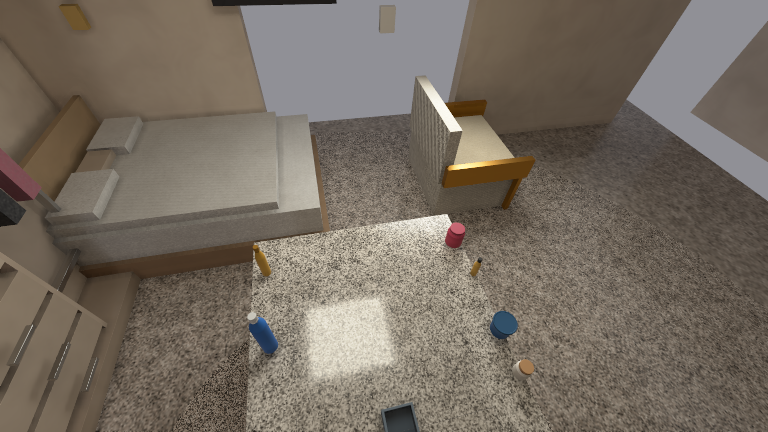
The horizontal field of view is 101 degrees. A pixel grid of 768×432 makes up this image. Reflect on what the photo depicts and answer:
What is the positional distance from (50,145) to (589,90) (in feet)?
17.101

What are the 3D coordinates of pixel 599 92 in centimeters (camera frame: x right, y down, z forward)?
(263.7, -151.1, 390.8)

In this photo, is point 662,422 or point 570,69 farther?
point 570,69

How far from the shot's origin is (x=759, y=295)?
8.734ft

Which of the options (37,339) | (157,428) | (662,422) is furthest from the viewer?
(662,422)

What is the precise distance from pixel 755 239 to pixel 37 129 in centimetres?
635.3

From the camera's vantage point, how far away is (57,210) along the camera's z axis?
6.784ft

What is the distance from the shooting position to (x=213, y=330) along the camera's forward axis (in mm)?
2273

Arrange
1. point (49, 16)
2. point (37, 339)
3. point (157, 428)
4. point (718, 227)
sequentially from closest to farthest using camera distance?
point (37, 339) < point (157, 428) < point (49, 16) < point (718, 227)

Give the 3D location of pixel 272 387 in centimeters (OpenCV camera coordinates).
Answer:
(-47.3, 72.8, 135.5)

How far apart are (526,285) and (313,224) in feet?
5.932

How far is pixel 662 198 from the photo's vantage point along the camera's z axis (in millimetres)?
3396

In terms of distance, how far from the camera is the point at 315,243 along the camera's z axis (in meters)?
1.857

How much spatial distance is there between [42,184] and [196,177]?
0.934 m

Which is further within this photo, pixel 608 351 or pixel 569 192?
pixel 569 192

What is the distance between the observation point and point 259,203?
7.587ft

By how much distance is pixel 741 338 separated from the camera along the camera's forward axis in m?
2.408

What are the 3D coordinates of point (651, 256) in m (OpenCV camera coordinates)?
(2.413, 0.365, 2.880)

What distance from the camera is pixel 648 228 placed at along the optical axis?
3.103 m

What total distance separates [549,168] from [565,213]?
0.695 meters

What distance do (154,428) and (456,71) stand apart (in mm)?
3807

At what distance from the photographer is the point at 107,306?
223.1cm

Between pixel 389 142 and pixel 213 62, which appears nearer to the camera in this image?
pixel 213 62
